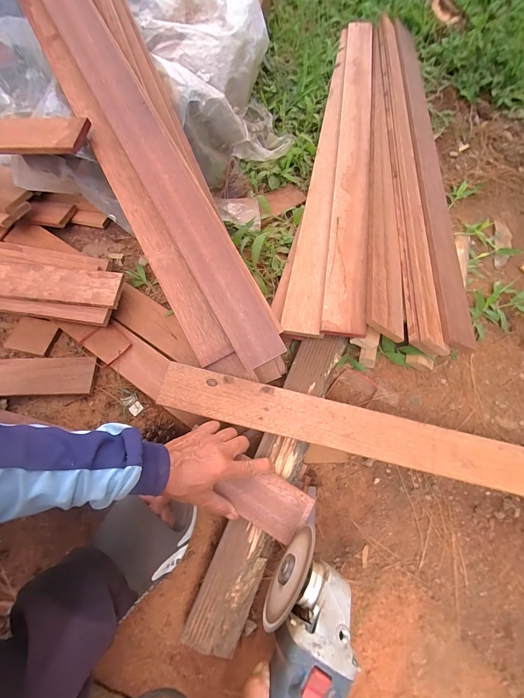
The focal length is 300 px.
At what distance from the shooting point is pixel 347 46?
76.0 centimetres

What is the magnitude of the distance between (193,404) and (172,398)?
0.102ft

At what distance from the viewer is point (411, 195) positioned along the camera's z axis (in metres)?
0.534

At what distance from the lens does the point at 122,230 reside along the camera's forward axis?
61.9 centimetres

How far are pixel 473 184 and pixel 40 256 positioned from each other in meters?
0.874

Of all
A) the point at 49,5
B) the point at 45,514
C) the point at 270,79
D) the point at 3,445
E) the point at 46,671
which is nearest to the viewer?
the point at 46,671

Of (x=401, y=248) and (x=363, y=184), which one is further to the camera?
(x=363, y=184)

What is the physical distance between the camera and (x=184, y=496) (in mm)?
344

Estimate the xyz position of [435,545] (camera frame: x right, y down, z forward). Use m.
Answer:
(0.246, 0.278, 0.420)

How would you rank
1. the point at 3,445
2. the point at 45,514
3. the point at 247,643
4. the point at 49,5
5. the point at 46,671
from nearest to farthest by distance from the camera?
the point at 46,671 < the point at 3,445 < the point at 247,643 < the point at 45,514 < the point at 49,5

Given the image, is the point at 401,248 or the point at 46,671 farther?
the point at 401,248

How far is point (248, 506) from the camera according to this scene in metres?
0.383

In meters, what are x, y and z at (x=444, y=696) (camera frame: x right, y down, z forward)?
(0.226, 0.433, 0.368)

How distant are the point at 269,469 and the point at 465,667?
0.353 m

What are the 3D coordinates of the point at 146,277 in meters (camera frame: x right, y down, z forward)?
(-0.224, -0.139, 0.572)

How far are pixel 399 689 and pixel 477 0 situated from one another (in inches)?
63.32

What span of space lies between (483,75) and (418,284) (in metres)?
0.695

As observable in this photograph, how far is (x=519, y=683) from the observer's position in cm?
37.0

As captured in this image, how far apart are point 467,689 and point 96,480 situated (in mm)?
520

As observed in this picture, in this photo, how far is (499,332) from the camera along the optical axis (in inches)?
19.86

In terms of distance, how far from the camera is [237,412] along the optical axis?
1.369 ft

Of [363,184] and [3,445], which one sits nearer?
[3,445]

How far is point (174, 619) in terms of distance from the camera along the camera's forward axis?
0.380 metres
